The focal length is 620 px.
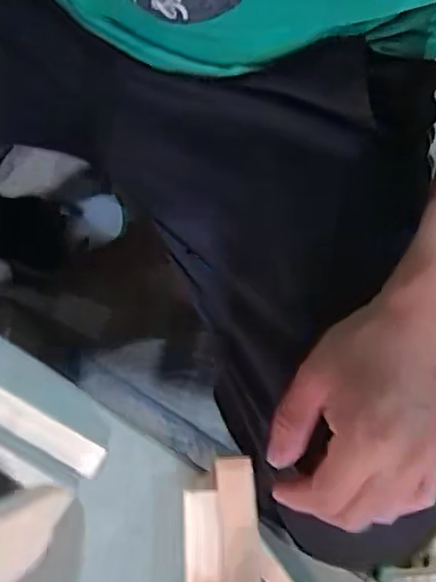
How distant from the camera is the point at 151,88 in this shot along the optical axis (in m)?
0.46

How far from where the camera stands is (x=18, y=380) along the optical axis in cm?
49.4

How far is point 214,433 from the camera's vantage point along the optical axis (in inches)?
34.78

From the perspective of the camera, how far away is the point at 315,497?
0.35 meters

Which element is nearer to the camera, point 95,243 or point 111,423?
point 111,423

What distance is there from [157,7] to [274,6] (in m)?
0.08

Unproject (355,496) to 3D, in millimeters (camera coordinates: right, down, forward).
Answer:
(76, 112, 340)

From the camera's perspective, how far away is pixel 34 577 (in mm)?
469

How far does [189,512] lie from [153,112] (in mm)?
289

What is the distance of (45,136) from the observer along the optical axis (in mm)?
494

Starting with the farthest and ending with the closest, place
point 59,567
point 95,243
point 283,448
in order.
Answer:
point 95,243, point 59,567, point 283,448

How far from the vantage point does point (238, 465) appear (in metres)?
0.44

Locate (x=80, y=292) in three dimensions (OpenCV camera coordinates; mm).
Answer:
(-210, 1, 977)

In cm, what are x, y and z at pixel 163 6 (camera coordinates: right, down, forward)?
(-3.3, -17.6, 38.2)

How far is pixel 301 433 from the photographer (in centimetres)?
36.4

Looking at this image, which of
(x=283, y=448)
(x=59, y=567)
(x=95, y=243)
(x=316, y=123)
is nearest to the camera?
(x=283, y=448)

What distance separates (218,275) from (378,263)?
0.12 metres

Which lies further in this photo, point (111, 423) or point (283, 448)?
point (111, 423)

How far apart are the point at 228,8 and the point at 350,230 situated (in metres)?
0.16

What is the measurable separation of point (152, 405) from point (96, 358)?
11.0 centimetres

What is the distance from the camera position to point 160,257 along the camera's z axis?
101.1 centimetres

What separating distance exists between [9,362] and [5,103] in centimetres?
20.2
